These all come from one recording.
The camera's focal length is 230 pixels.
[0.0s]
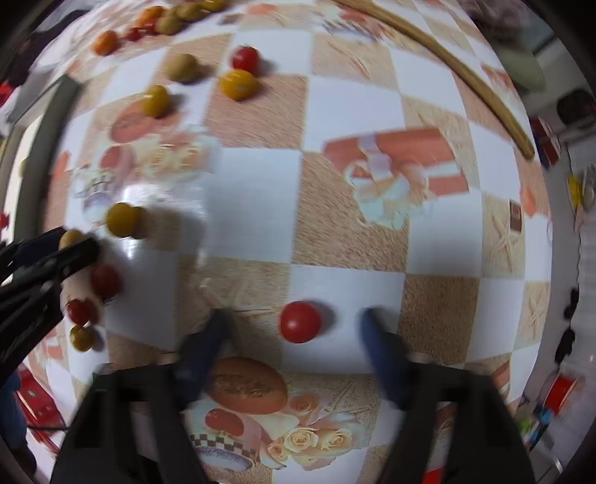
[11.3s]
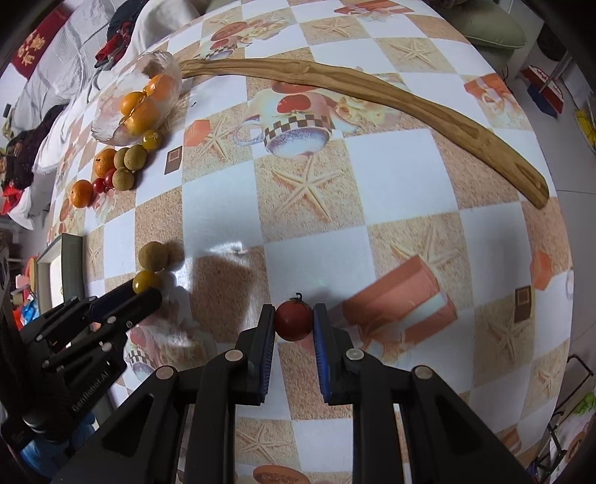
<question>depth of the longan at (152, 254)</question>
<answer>7.1 inches.</answer>
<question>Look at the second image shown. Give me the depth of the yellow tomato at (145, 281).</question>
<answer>6.9 inches.</answer>
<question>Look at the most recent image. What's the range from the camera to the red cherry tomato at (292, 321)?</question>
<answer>4.4 inches.</answer>
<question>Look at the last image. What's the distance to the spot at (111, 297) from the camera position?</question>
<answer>5.8 inches.</answer>
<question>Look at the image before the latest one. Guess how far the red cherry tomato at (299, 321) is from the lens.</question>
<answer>4.0 inches.</answer>
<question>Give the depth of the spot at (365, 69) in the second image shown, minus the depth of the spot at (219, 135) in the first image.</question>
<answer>1.9 inches.</answer>
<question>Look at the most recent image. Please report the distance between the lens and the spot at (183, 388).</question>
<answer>2.6 inches.</answer>
